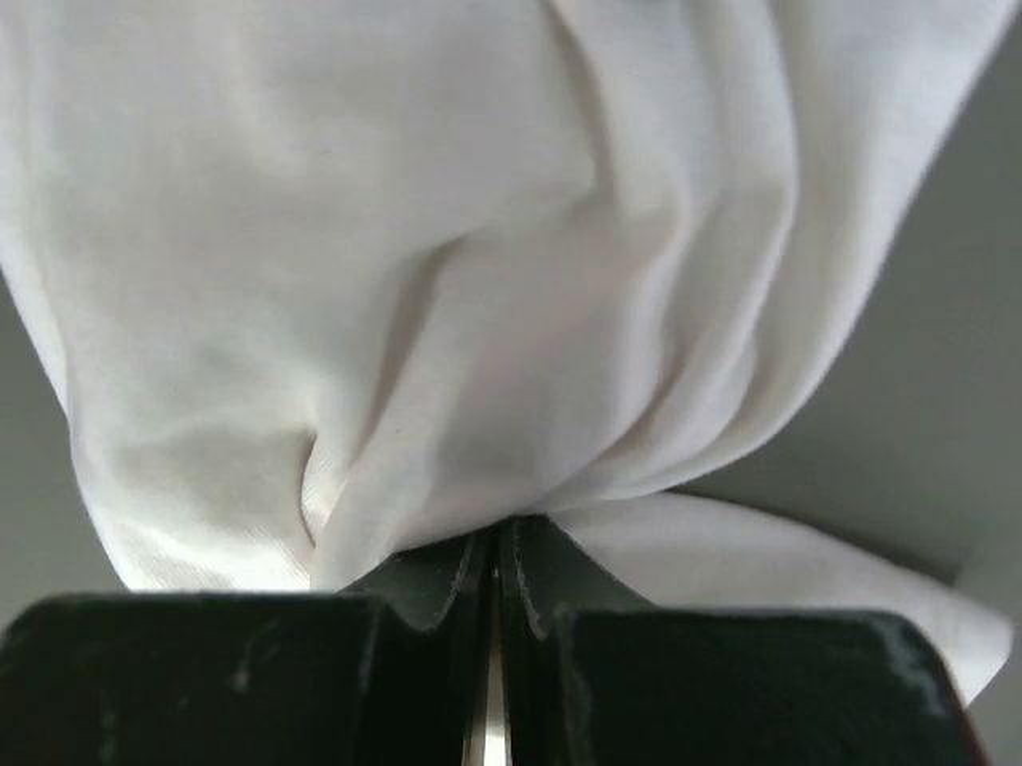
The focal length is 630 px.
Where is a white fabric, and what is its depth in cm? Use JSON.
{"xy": [377, 278], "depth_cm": 12.6}
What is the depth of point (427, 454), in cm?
13.2
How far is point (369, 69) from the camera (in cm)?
11.3
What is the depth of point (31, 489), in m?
0.154
